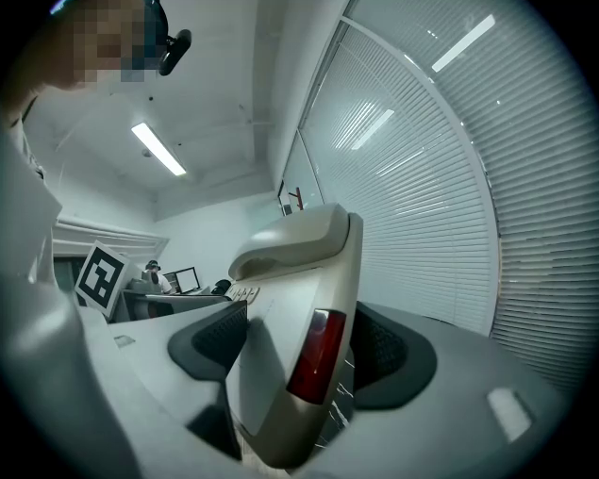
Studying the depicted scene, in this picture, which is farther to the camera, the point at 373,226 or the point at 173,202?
the point at 173,202

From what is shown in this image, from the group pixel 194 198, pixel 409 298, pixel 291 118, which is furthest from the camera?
pixel 194 198

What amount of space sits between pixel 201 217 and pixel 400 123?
152.27 inches

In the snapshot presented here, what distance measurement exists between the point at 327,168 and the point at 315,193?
0.357 m

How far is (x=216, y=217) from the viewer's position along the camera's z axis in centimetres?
313.6

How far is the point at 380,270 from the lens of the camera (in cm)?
86.4

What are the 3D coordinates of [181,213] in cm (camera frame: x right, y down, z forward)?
(-296.6, -63.4, 293.2)

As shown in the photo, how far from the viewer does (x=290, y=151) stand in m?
1.740

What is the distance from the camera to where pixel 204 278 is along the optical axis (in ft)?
9.819

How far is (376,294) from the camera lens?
937mm

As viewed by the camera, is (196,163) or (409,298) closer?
(409,298)

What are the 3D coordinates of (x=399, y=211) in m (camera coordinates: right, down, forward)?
(0.515, -0.140, 0.637)

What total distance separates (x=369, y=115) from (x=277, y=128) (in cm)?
182.5

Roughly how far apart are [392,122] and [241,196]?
3427 millimetres

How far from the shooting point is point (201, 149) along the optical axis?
7.421 feet

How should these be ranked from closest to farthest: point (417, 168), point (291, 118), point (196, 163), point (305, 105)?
point (417, 168), point (305, 105), point (291, 118), point (196, 163)

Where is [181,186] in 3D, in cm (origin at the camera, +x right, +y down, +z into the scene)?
(-308.7, -137.6, 293.8)

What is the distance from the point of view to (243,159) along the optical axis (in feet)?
10.461

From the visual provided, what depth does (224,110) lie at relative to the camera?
1.636 m

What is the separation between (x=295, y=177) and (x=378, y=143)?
1.397 m

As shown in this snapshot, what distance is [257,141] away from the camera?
106.26 inches

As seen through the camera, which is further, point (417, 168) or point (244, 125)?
point (244, 125)

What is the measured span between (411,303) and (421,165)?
72.2 centimetres
